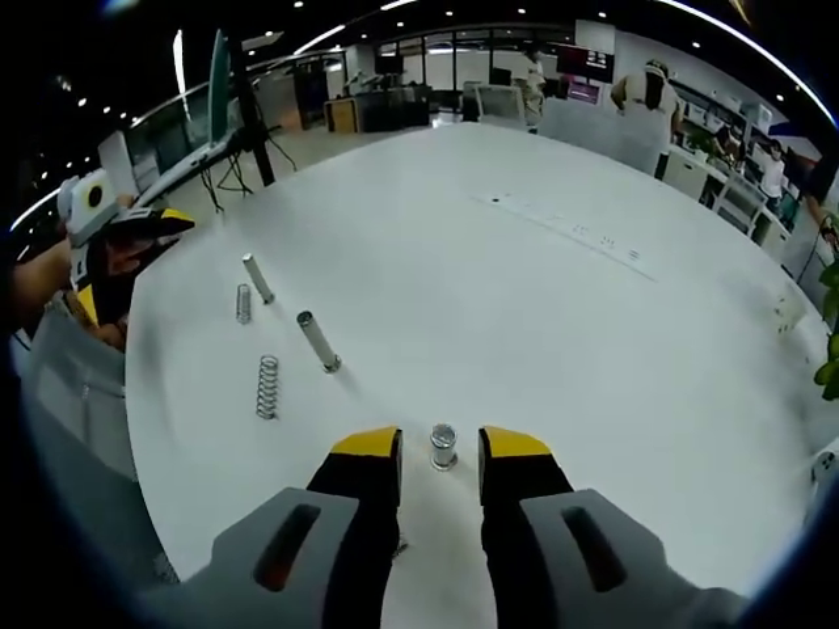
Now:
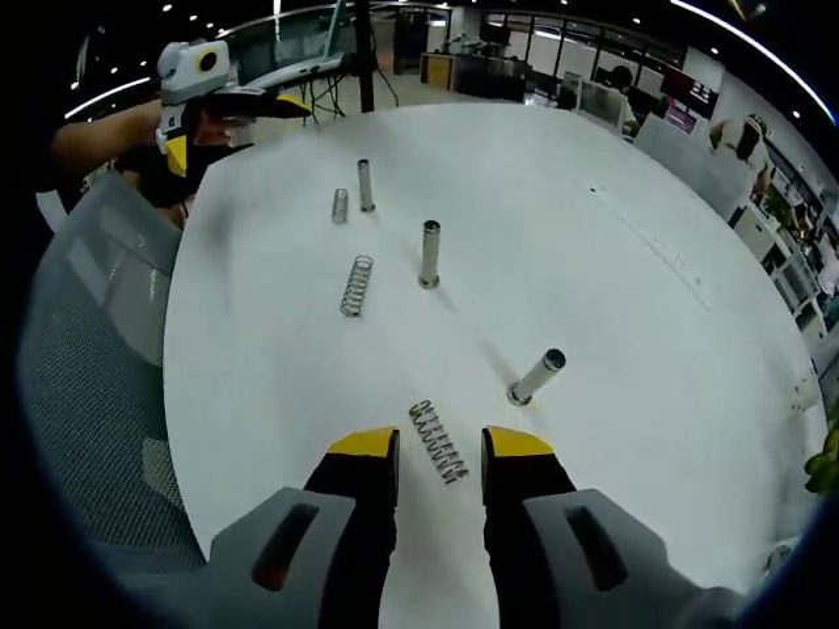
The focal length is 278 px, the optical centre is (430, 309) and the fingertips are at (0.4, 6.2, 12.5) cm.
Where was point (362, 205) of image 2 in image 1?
[263, 297]
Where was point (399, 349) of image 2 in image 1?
[316, 441]
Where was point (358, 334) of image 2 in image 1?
[278, 433]
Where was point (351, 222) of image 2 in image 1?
[256, 318]
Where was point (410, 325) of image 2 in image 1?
[322, 415]
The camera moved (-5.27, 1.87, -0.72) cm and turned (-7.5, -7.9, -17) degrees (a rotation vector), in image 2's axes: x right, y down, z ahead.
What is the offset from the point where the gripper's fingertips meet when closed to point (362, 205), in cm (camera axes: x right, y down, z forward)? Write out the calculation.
In image 1: (263, 297)
Lens distortion: too large to triangulate
Depth by eye ≈ 27.4 cm
Right of the camera ≈ -7.2 cm
Down from the camera ≈ -11.0 cm
Offset = (right, down, depth) − fingertips = (-7.2, -11.0, 27.4) − (0.4, 6.2, 12.5) = (-7.6, -17.2, 14.9) cm
Is that point where the fingertips would close? no
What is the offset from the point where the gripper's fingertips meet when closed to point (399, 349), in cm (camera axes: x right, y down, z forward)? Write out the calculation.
In image 1: (316, 441)
Lens distortion: too large to triangulate
Depth by eye ≈ 18.9 cm
Right of the camera = (x − centre x) × depth / focal length = (399 − 430) × 18.9 / 278 = -2.1 cm
Down from the camera = (y − centre y) × depth / focal length = (349 − 309) × 18.9 / 278 = 2.7 cm
Offset = (right, down, depth) − fingertips = (-2.1, 2.7, 18.9) − (0.4, 6.2, 12.5) = (-2.5, -3.5, 6.4) cm
Is that point where the fingertips would close? no
